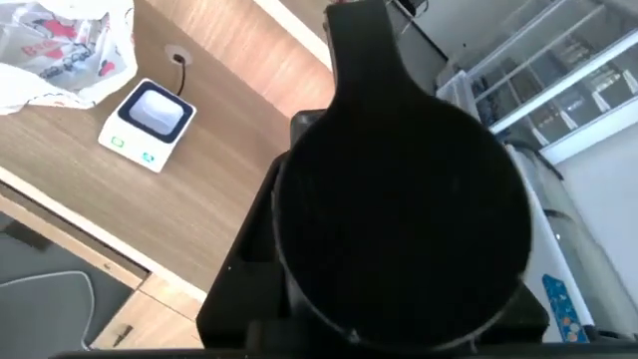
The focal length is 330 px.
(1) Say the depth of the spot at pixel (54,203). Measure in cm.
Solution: It's about 40.1 cm away.
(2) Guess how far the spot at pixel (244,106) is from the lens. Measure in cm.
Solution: 72.5 cm from the camera.
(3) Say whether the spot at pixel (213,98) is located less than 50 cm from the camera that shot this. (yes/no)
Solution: No.
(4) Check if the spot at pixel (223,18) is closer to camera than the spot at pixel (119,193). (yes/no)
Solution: No.
